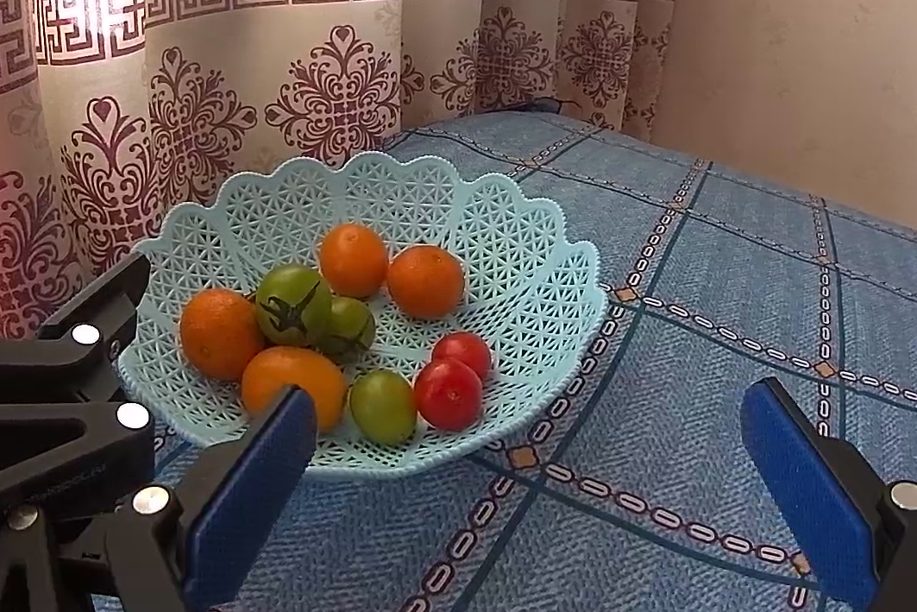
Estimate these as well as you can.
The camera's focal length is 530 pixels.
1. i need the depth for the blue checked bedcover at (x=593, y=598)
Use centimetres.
15.0 cm
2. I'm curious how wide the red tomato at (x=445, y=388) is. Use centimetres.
2.6 cm
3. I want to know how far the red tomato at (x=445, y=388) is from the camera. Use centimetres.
19.0 cm
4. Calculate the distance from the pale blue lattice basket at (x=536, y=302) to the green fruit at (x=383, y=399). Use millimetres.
92 mm
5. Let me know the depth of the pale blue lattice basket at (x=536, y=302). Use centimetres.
25.4 cm
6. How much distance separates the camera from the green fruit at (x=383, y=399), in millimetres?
190 mm
